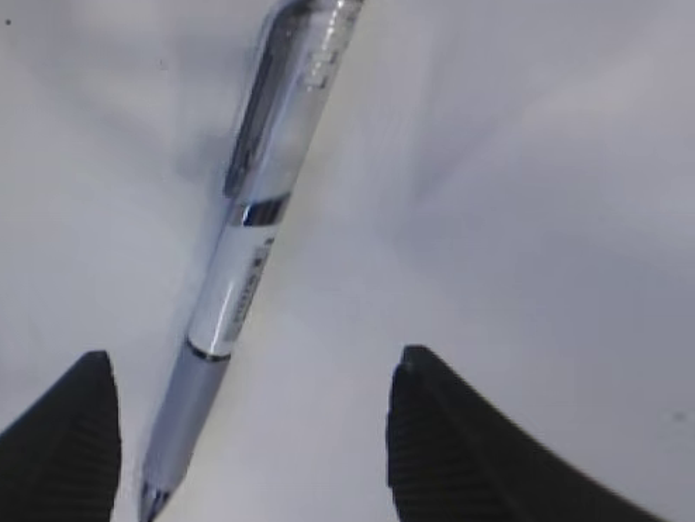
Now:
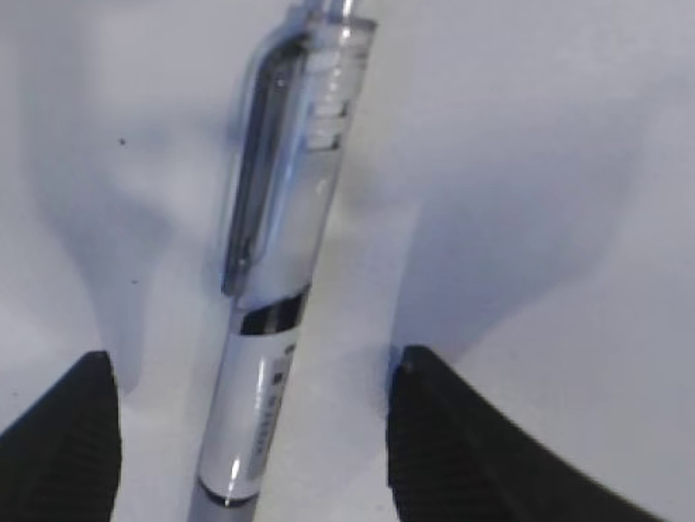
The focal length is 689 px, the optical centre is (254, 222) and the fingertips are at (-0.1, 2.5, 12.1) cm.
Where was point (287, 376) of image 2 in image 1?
[265, 263]
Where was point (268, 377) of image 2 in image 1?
[249, 261]
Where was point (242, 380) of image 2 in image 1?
[229, 260]
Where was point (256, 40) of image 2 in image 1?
[274, 0]
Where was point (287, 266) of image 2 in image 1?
[276, 174]
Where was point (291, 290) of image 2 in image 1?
[276, 193]
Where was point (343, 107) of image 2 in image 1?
[333, 56]
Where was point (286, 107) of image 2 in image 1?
[290, 52]
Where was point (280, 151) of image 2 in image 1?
[282, 84]
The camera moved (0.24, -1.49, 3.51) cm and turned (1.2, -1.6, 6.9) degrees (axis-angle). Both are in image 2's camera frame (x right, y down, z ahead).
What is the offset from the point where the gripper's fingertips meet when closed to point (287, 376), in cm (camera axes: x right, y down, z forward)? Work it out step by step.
Same point in image 1: (265, 263)
Lens distortion: small
Corrected for the turn = (265, 263) rotated by (-1.2, 1.6, -6.9) degrees = (290, 275)
Parallax in y = 275 - 376 = -101 px
Pixels from centre = 275 - 222 = 53 px
Depth = (focal length × move down - pixels from centre × move ahead) / parallax = (689 × (-1.49) - 53 × 3.51) / (-101) = (-1026.61 - 186.03) / (-101) = -1212.64 / (-101) = 12.0 cm
Right of the camera = (x - centre x) × depth / focal length = (287 - 254) × 12.0 / 689 = 0.6 cm
Down from the camera = (y - centre y) × depth / focal length = (376 - 222) × 12.0 / 689 = 2.7 cm
Offset = (right, down, depth) - fingertips = (0.6, 2.7, 12.0) - (-0.1, 2.5, 12.1) = (0.7, 0.2, -0.1) cm
Would the fingertips close on that exact spot? yes
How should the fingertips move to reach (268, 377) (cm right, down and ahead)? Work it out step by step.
Same point in image 1: (249, 261)
Lens distortion: small
Corrected for the turn = (249, 261) rotated by (-1.2, 1.6, -6.9) degrees = (274, 275)
Parallax in y = 275 - 377 = -102 px
Pixels from centre = 275 - 222 = 53 px
Depth = (focal length × move down - pixels from centre × move ahead) / parallax = (689 × (-1.49) - 53 × 3.51) / (-102) = (-1026.61 - 186.03) / (-102) = -1212.64 / (-102) = 11.9 cm
Right of the camera = (x - centre x) × depth / focal length = (268 - 254) × 11.9 / 689 = 0.2 cm
Down from the camera = (y - centre y) × depth / focal length = (377 - 222) × 11.9 / 689 = 2.7 cm
Offset = (right, down, depth) - fingertips = (0.2, 2.7, 11.9) - (-0.1, 2.5, 12.1) = (0.3, 0.2, -0.2) cm
Would the fingertips close on that exact spot? yes
